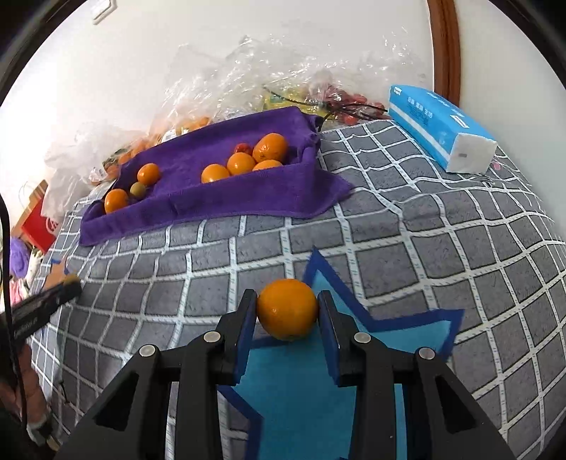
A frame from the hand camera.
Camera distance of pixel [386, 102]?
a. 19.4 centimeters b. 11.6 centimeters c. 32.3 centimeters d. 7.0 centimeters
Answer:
c.
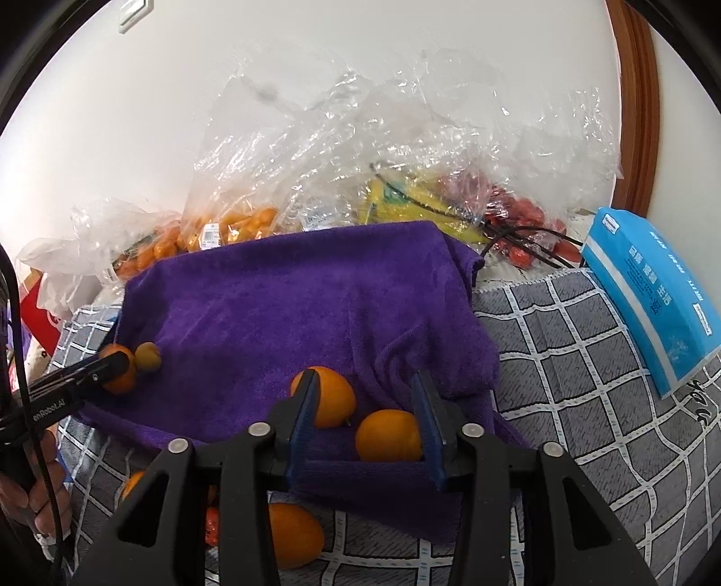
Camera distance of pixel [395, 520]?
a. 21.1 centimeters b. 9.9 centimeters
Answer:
b.
